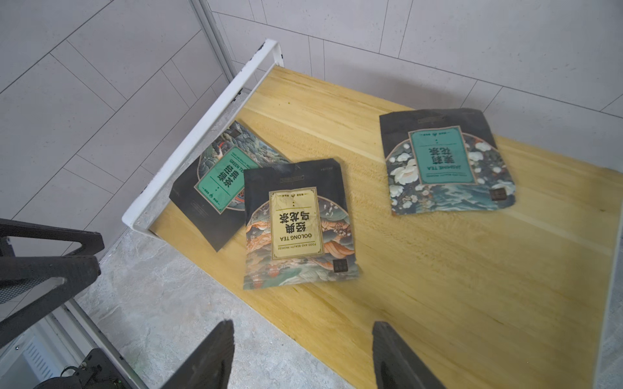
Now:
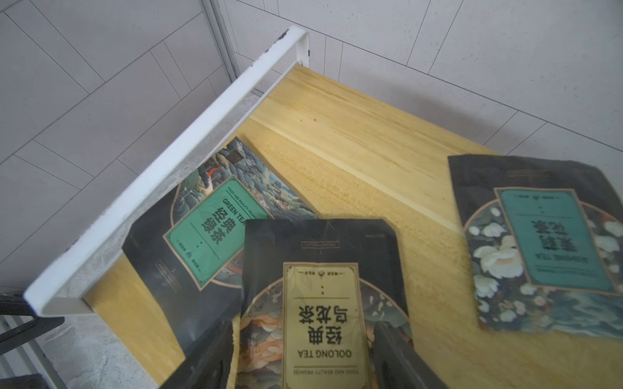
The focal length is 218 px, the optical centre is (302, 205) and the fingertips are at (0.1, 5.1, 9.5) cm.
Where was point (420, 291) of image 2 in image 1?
[356, 199]
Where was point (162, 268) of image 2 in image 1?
[195, 205]
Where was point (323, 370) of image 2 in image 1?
[295, 245]
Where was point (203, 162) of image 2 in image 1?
[214, 140]
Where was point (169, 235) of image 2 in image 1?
[198, 186]
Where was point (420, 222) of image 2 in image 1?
[358, 160]
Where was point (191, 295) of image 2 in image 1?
[215, 217]
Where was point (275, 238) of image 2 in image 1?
[263, 178]
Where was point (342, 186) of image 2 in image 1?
[308, 144]
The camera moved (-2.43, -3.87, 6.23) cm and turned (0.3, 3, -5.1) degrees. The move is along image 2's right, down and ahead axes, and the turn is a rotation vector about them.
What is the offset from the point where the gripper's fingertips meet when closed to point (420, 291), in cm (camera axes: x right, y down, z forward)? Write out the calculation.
Match in image 1: (356, 199)
Lens distortion: small, but non-square pixels can throw off triangulation
Depth: about 10.6 cm
Right of the camera: about 5.8 cm
Down from the camera: about 3.9 cm
From the fingertips = (right, down, depth) - fingertips = (5.8, 3.9, 10.6) - (0.1, 5.1, 9.5) = (5.7, -1.2, 1.1) cm
Between the fingers? no
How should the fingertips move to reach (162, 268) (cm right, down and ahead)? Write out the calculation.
Match in image 1: (195, 205)
Lens distortion: small
Corrected for the turn = (195, 205) rotated by (-0.3, -3, 5.1) degrees = (181, 196)
Disparity in y = 196 - 268 = -72 px
Pixels from centre = 196 - 205 = -9 px
Depth = (focal length * move down - pixels from centre * move ahead) / disparity = (218 * (-3.87) - (-9) * 6.23) / (-72) = (-843.66 - (-56.07)) / (-72) = -787.59 / (-72) = 10.9 cm
Right of the camera: about -6.9 cm
Down from the camera: about 2.9 cm
From the fingertips = (right, down, depth) - fingertips = (-6.9, 2.9, 10.9) - (0.1, 5.1, 9.5) = (-7.0, -2.2, 1.4) cm
Between the fingers? no
